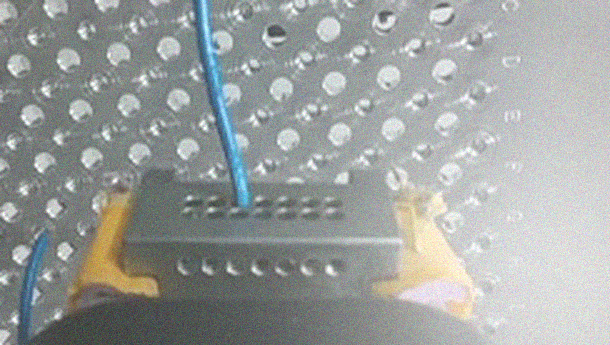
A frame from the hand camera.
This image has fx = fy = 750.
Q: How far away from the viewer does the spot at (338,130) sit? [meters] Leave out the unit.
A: 0.303
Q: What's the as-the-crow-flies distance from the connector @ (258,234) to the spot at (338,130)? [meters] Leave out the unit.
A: 0.190
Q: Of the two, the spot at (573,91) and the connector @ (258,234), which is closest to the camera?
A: connector @ (258,234)
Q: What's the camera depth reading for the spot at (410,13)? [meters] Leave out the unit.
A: 0.286
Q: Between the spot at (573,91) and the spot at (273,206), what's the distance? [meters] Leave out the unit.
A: 0.213
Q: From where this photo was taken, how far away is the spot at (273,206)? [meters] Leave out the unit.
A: 0.122
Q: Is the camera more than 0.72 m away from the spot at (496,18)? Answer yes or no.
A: No
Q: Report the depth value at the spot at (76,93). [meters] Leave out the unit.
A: 0.291
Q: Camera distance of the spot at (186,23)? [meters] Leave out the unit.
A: 0.280
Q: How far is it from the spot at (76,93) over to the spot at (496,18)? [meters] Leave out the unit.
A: 0.164
